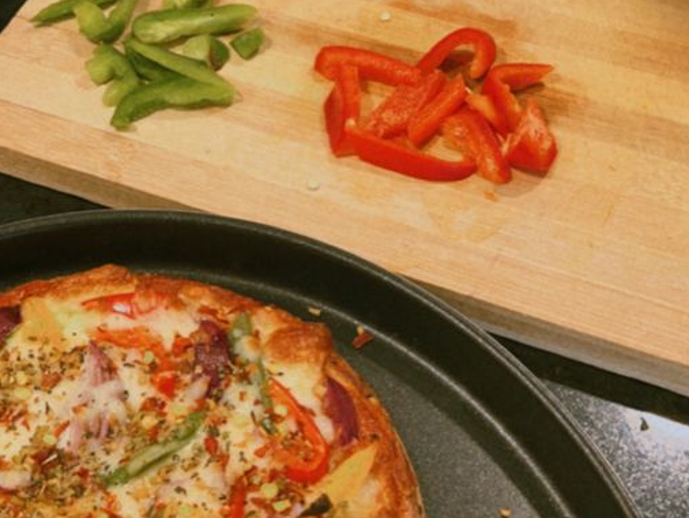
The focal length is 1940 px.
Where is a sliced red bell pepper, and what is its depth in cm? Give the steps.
Pixel: (406, 157)
Opposite edges: (347, 138), (470, 176)
Span in pixels = sqrt((470 - 347)^2 + (176 - 138)^2) = 129 px
Real span: about 4.8 cm
Depth = focal length * real span / span in pixels = 1940 * 4.8 / 129 = 72.2 cm
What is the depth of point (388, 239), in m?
0.70
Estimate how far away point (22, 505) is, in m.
0.61
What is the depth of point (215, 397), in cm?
63.2
